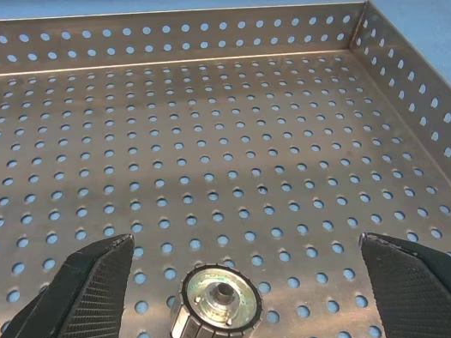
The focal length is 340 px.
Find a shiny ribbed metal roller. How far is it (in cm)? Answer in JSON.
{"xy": [216, 309], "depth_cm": 16.3}
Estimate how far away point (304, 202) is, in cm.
22.4
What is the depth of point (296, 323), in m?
0.17
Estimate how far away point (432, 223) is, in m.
0.22
